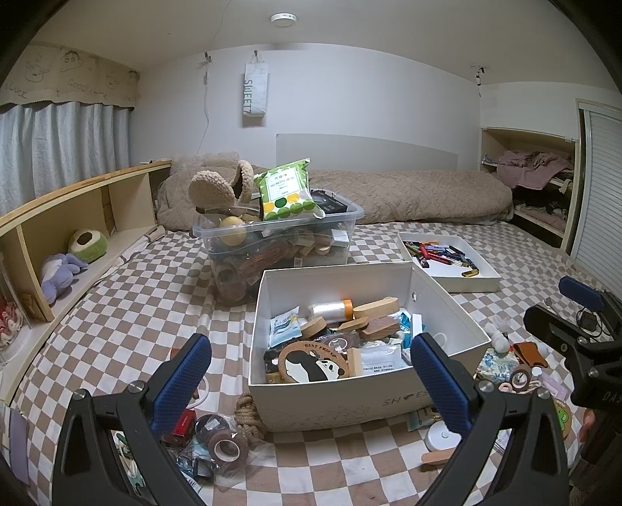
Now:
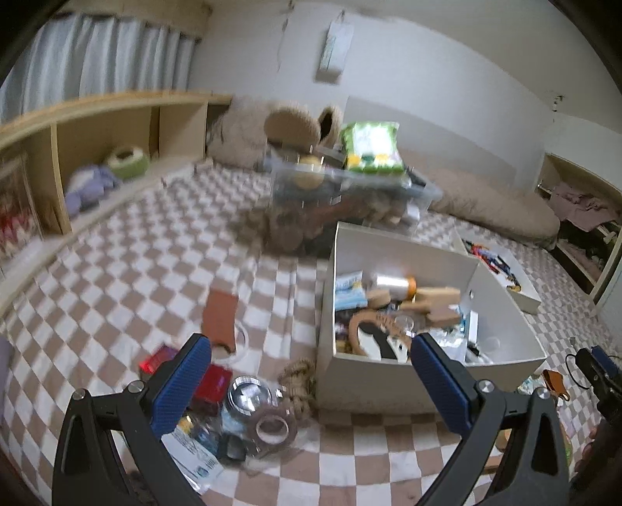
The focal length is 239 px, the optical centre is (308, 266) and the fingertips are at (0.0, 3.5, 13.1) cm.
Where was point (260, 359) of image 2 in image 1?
[219, 399]
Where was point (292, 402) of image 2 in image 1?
[243, 428]
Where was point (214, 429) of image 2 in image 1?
[185, 456]
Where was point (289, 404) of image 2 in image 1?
[240, 430]
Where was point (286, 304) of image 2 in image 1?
[237, 348]
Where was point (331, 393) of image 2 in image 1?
[271, 417]
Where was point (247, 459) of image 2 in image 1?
[216, 477]
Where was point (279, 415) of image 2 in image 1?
[229, 438]
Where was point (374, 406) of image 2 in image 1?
[318, 422]
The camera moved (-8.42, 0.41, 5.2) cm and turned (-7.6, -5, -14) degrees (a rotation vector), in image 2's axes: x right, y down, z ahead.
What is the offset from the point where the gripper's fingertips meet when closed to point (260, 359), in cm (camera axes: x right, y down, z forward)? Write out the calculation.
In image 1: (219, 399)
Lens distortion: too large to triangulate
Estimated depth ≈ 28.4 cm
Right of the camera ≈ -6.1 cm
Down from the camera ≈ 11.8 cm
From the fingertips = (right, down, depth) - fingertips = (-6.1, 11.8, 28.4) - (0.0, 3.5, 13.1) = (-6.1, 8.3, 15.3) cm
Is that point where the fingertips would close? no
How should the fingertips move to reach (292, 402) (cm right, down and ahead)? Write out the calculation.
In image 1: (243, 428)
Lens distortion: too large to triangulate
Estimated depth ≈ 22.0 cm
Right of the camera ≈ -1.7 cm
Down from the camera ≈ 14.1 cm
From the fingertips = (right, down, depth) - fingertips = (-1.7, 14.1, 22.0) - (0.0, 3.5, 13.1) = (-1.7, 10.6, 8.9) cm
Is that point where the fingertips would close? no
